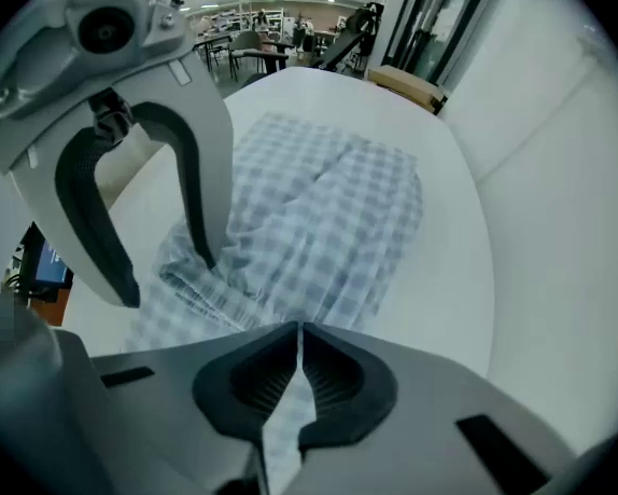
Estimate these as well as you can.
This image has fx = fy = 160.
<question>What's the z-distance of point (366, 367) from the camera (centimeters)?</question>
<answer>About 5.4 cm</answer>
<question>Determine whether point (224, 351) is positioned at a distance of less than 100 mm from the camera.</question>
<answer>Yes</answer>
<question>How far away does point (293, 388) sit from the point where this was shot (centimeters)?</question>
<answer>About 10.5 cm</answer>
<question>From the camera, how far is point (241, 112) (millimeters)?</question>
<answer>About 230 mm</answer>
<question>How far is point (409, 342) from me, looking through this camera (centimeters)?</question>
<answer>About 13.2 cm</answer>
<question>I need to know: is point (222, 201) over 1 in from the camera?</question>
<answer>Yes</answer>
